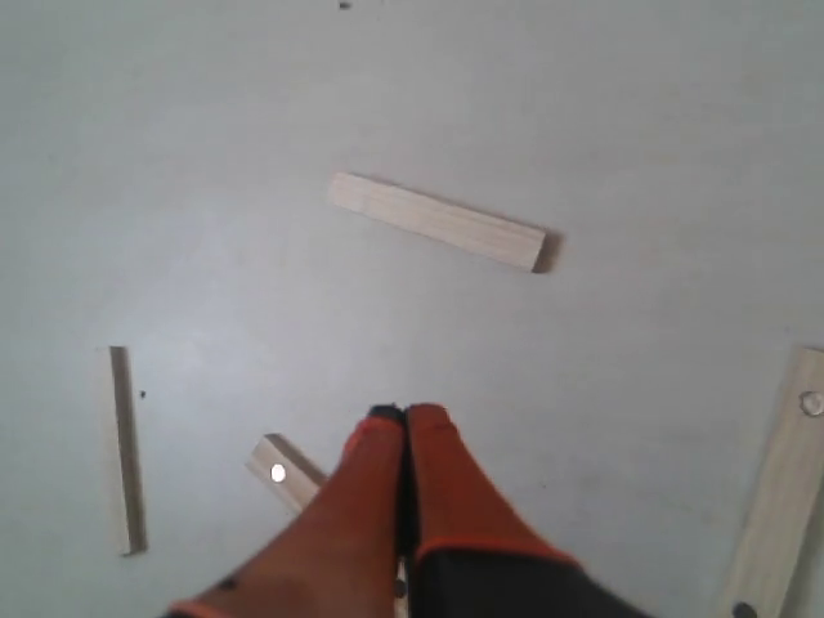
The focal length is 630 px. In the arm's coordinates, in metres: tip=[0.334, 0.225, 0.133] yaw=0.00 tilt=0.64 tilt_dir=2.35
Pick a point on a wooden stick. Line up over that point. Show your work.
Wooden stick: pixel (116, 380)
Where the gripper would land: (576, 391)
Gap right in the image: about -0.258 m
Gap up in the image: about -0.007 m
Image right, in the arm's axes = (cos(yaw), sin(yaw)) = (cos(0.00), sin(0.00)) = (1.000, 0.000)
Image up, in the arm's axes = (-sin(yaw), cos(yaw)) = (0.000, 1.000)
Move = gap right * image right + gap up * image up = -0.258 * (1.000, 0.000) + (-0.007) * (0.000, 1.000) = (-0.258, -0.007) m
Goal = tip + move = (0.334, 0.225) + (-0.258, -0.007) = (0.076, 0.218) m
Distance to move = sqrt((-0.258)^2 + (-0.007)^2) = 0.258 m
Lined up before moving (within 0.02 m)? 0.258 >= 0.02, so no
